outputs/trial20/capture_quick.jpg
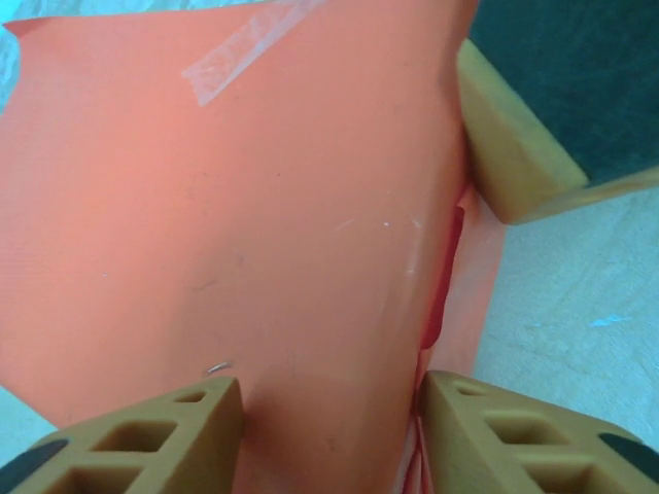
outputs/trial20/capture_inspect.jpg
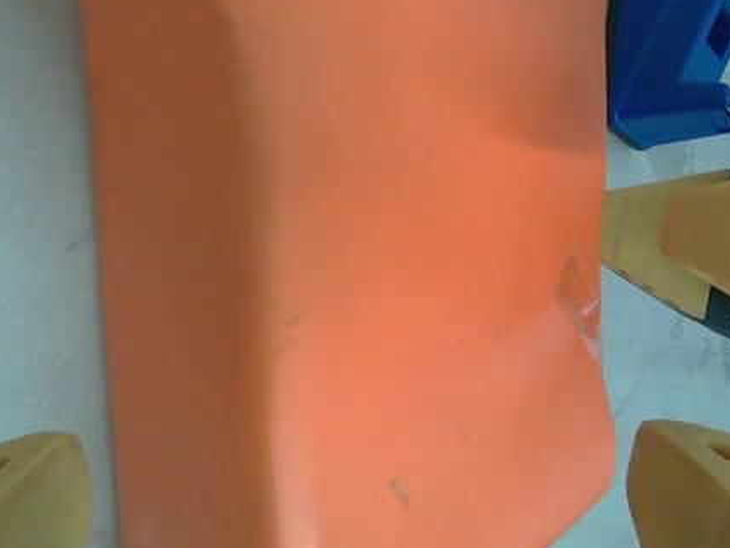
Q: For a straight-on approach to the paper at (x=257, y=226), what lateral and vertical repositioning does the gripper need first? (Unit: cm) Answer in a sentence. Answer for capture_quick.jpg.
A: Jog 1.9cm left and 2.9cm up.
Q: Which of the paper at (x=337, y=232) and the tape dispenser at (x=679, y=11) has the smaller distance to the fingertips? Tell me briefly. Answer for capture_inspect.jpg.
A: The paper.
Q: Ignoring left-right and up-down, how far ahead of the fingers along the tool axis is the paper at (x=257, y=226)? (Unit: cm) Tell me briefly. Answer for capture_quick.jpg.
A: Close to 2.8cm.
